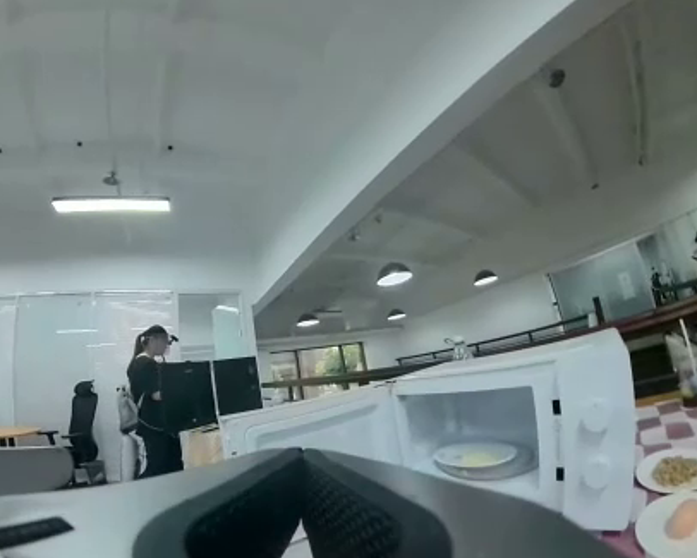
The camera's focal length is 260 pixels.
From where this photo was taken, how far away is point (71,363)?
186.1 cm.
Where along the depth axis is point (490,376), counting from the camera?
37.4 cm.
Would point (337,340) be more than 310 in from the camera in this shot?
No.
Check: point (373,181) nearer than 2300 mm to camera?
Yes.
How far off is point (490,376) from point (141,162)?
349.7 cm.
